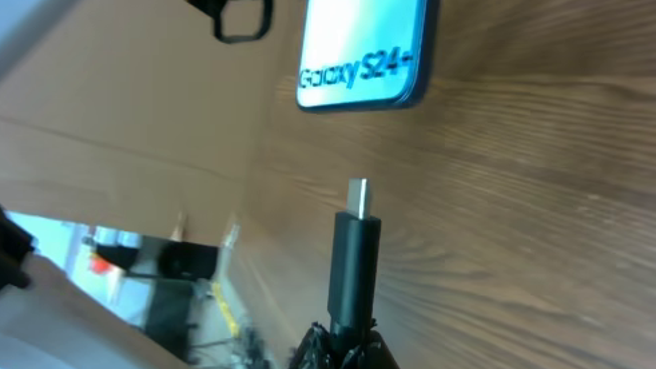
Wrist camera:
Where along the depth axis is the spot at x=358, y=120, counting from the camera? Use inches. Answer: 22.9in
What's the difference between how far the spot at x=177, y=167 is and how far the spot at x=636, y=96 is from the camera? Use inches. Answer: 23.0in
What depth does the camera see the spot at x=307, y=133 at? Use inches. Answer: 28.2in
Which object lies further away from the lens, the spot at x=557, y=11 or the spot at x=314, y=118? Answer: the spot at x=314, y=118
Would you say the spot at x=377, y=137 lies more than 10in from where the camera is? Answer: yes
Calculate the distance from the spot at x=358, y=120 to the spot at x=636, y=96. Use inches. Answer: 13.8in
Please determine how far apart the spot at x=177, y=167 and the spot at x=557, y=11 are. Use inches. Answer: 27.9in
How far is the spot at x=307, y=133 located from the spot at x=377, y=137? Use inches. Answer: 8.2in
